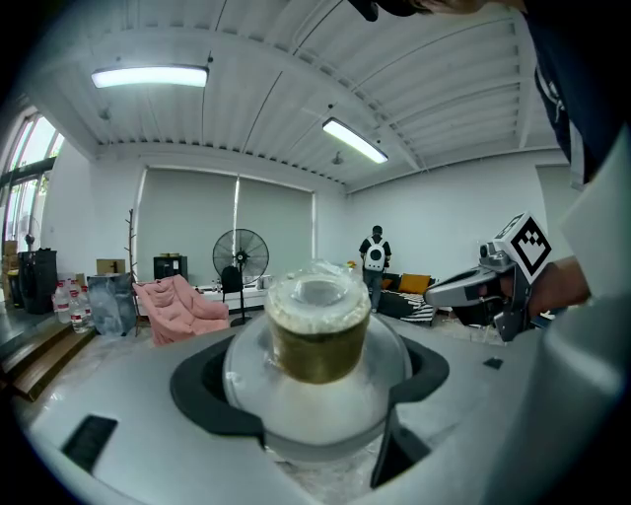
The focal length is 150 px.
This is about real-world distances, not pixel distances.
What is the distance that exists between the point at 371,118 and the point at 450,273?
282.4cm

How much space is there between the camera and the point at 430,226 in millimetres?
2501

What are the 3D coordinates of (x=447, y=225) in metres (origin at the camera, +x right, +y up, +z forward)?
(2.453, 0.521, 2.239)

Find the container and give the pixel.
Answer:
(315,341)

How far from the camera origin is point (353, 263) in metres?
3.83

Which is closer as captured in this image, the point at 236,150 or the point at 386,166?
the point at 236,150

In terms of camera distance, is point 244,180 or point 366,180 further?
point 366,180

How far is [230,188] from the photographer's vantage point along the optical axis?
8.450 feet

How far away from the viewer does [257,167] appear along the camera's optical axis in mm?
2650

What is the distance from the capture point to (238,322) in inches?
83.32

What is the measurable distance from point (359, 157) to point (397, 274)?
2.61 m

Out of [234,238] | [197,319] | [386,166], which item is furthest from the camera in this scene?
[386,166]

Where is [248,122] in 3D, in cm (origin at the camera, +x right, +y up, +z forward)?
(-96.8, 189.2, 164.5)

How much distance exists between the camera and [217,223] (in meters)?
2.46

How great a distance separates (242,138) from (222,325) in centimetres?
274.4

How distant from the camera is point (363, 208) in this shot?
3.83 m

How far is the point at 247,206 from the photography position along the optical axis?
2798 mm

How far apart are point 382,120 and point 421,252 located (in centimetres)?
245.4
